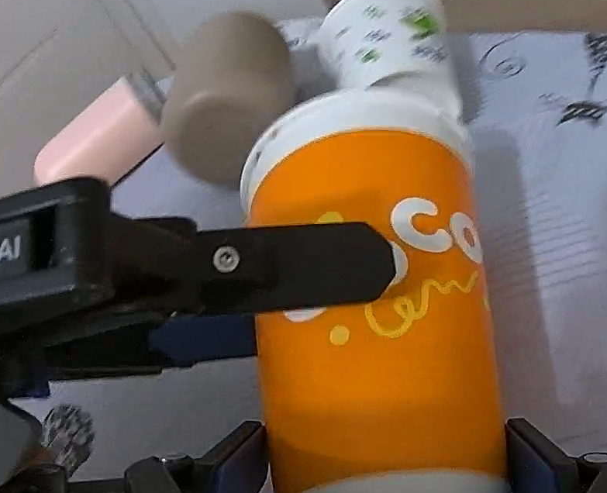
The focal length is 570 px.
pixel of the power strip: Not found
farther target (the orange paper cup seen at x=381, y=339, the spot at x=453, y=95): The spot at x=453, y=95
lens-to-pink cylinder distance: 0.40 m
